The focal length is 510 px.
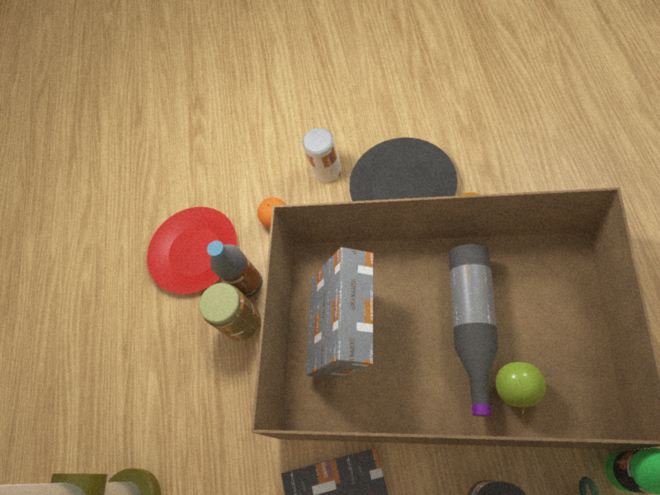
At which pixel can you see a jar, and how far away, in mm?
[229,311], 918 mm

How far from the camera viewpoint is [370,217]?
3.178 feet

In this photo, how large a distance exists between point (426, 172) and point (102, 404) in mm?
833

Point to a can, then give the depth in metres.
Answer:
(322, 154), 1.046 metres

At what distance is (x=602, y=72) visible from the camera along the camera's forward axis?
1.140 meters

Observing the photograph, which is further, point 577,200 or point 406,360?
point 406,360

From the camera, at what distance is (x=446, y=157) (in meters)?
1.095

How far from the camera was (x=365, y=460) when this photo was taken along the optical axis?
886mm

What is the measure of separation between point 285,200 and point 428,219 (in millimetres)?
345

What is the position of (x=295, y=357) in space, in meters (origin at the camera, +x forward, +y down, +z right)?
(0.994, 0.216, -0.067)

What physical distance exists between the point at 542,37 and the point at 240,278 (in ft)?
2.986

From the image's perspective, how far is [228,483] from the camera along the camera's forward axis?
924 millimetres

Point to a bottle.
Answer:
(473,318)

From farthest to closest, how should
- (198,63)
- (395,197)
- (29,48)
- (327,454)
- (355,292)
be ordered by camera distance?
(29,48)
(198,63)
(395,197)
(327,454)
(355,292)

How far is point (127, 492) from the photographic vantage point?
2.855 feet

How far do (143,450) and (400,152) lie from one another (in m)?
0.811

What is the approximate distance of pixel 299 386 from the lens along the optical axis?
0.970 meters

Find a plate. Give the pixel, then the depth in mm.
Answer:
(403,172), 1121 mm

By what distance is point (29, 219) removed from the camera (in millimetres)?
1257

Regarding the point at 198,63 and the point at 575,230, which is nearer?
the point at 575,230

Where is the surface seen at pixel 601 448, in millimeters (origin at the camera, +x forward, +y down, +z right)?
(824, 327, 441)
